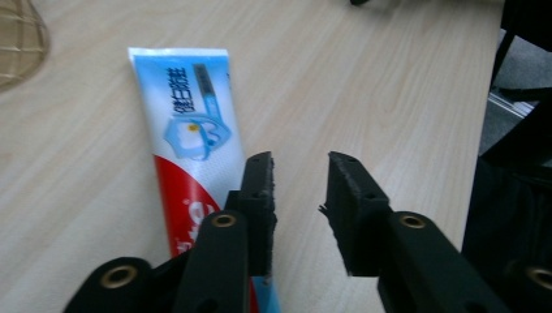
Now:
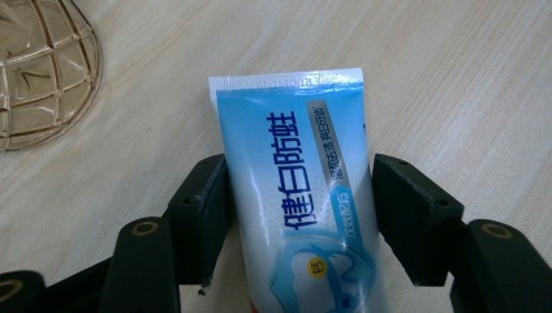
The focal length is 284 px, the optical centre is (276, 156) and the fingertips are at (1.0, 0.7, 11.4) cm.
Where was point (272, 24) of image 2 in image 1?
[173, 30]
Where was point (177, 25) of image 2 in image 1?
[108, 28]
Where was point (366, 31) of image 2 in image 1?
[232, 36]
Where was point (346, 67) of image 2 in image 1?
[217, 48]
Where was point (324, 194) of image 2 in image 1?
[200, 100]
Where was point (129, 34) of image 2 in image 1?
[71, 32]
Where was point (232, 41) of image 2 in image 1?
[146, 37]
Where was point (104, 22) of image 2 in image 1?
[53, 24]
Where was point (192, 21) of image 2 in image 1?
[118, 27]
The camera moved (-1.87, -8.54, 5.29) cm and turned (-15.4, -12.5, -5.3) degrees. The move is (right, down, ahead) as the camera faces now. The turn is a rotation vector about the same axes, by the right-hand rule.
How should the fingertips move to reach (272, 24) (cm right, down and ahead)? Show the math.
Match in image 1: (173, 30)
Lens distortion: small
Without the rotation = (173, 30) rotated by (15.4, 12.5, 5.3) degrees = (244, -74)
Shift in y = -74 − 24 = -98 px
Pixels from centre = -74 − 156 = -230 px
Depth = (focal length × move down − pixels from centre × move ahead) / shift = (284 × (-8.54) − (-230) × 5.29) / (-98) = (-2425.36 − (-1216.7)) / (-98) = -1208.66 / (-98) = 12.3 cm
Right of the camera = (x − centre x) × depth / focal length = (272 − 276) × 12.3 / 284 = -0.2 cm
Down from the camera = (y − centre y) × depth / focal length = (24 − 156) × 12.3 / 284 = -5.7 cm
Offset = (right, down, depth) − fingertips = (-0.2, -5.7, 12.3) − (1.0, 0.7, 11.4) = (-1.2, -6.4, 0.9) cm
Between the fingers? no
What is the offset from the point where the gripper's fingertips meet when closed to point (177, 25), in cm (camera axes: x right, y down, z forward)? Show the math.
Match in image 1: (108, 28)
Lens distortion: small
Without the rotation = (108, 28) rotated by (15.4, 12.5, 5.3) degrees = (179, -73)
Shift in y = -73 − 25 = -98 px
Pixels from centre = -73 − 156 = -229 px
Depth = (focal length × move down − pixels from centre × move ahead) / shift = (284 × (-8.54) − (-229) × 5.29) / (-98) = (-2425.36 − (-1211.41)) / (-98) = -1213.95 / (-98) = 12.4 cm
Right of the camera = (x − centre x) × depth / focal length = (177 − 276) × 12.4 / 284 = -4.3 cm
Down from the camera = (y − centre y) × depth / focal length = (25 − 156) × 12.4 / 284 = -5.7 cm
Offset = (right, down, depth) − fingertips = (-4.3, -5.7, 12.4) − (1.0, 0.7, 11.4) = (-5.3, -6.4, 1.0) cm
Between the fingers? no
